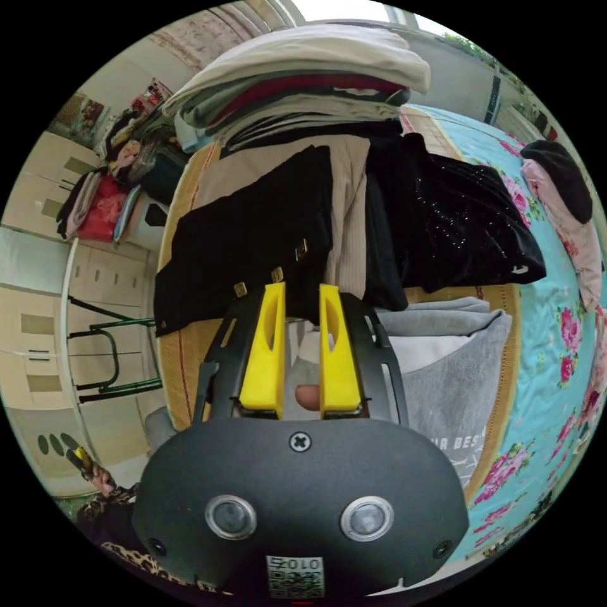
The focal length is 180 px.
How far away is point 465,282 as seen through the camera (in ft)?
0.871

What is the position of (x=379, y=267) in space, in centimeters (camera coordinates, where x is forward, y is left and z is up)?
(27.8, -12.2, 7.0)

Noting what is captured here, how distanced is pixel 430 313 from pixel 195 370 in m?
0.572

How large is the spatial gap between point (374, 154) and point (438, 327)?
0.364 m

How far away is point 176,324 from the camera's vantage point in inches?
17.40

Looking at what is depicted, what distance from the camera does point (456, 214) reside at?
24.6 centimetres

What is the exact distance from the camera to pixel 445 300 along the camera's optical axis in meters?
0.279

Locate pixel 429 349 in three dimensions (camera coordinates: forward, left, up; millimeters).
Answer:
(248, -201, -63)

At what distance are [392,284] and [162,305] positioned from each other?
0.609 meters

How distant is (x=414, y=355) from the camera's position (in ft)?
0.819

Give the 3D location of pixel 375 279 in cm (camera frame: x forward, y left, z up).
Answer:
(27.9, -11.3, 4.9)

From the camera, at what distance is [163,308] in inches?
17.56

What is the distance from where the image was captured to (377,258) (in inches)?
10.97

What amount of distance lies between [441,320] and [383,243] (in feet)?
0.541

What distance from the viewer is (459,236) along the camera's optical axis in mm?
247

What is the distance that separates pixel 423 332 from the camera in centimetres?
25.9
